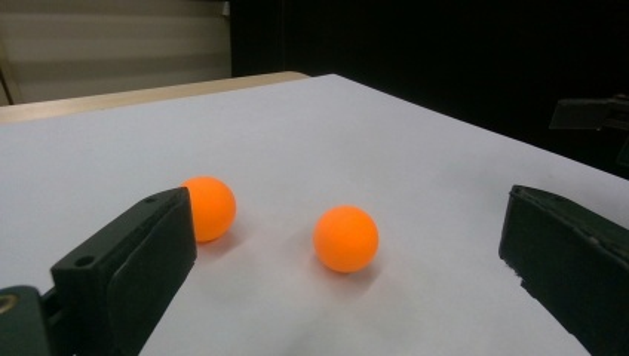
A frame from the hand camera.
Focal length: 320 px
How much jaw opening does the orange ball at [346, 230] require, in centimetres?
3.7 cm
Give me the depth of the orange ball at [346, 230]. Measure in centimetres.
18.3 cm
